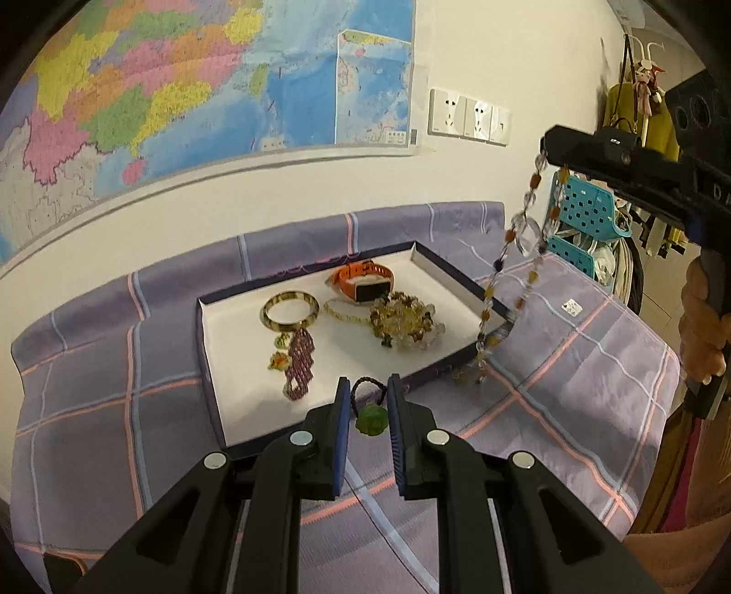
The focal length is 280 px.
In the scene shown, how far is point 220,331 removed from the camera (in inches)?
10.73

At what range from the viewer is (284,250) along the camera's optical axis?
38.3cm

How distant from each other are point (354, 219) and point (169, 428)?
37.5cm

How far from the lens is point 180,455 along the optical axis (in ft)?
0.54

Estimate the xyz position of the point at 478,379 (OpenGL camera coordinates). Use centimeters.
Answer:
(10.6, -5.9, -24.5)

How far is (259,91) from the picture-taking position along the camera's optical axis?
0.811 ft

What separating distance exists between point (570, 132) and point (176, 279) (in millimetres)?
423

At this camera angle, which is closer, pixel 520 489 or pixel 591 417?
pixel 520 489

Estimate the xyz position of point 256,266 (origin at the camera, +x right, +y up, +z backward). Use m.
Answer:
(-0.157, 0.070, -0.373)

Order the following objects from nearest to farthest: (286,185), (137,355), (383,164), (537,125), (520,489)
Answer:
1. (520,489)
2. (137,355)
3. (286,185)
4. (383,164)
5. (537,125)

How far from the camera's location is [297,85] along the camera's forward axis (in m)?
0.27

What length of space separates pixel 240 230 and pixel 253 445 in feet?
0.99

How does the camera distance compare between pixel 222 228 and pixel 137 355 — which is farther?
pixel 222 228

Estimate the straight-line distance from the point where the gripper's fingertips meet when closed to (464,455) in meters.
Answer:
0.07

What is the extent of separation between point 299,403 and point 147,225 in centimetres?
30.7

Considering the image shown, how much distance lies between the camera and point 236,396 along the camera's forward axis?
216mm

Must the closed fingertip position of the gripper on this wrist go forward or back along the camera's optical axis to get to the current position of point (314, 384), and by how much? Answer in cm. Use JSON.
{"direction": "forward", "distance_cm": 10.3}

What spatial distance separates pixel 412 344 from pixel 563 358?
18.5 centimetres

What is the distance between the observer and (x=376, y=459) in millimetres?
186

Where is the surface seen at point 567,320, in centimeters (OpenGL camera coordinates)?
(28.0, -0.6, -31.7)

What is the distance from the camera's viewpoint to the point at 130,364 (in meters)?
0.22

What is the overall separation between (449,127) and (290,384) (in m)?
0.50

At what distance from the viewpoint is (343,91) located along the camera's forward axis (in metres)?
0.30

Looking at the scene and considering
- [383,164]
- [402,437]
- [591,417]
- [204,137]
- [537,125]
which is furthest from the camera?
[537,125]

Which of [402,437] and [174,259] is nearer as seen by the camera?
[402,437]

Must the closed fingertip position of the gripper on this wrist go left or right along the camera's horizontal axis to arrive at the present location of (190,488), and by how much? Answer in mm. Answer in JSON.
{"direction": "left", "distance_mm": 46}

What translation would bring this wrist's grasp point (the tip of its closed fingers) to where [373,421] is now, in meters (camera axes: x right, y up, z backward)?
(0.004, -0.010, 0.016)
